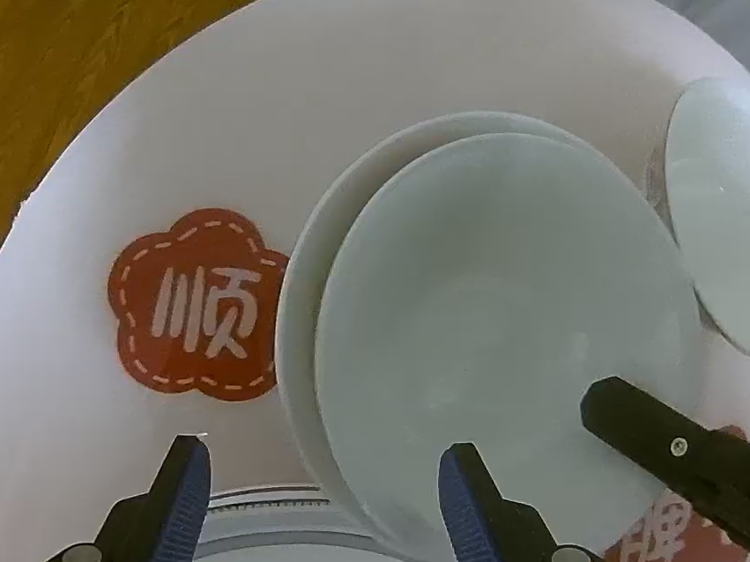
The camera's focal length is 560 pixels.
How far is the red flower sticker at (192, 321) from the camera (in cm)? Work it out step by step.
Physical span ≈ 7.2 cm
Endpoints: (185, 391), (204, 208)
Apparent span = √((204 - 185)² + (391 - 208)²) = 184 px
Depth = focal length × physical span / apparent span = 560 × 7.2 / 184 = 21.9 cm
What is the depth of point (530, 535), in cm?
7.5
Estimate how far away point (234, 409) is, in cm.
21.0
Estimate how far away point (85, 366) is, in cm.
20.5
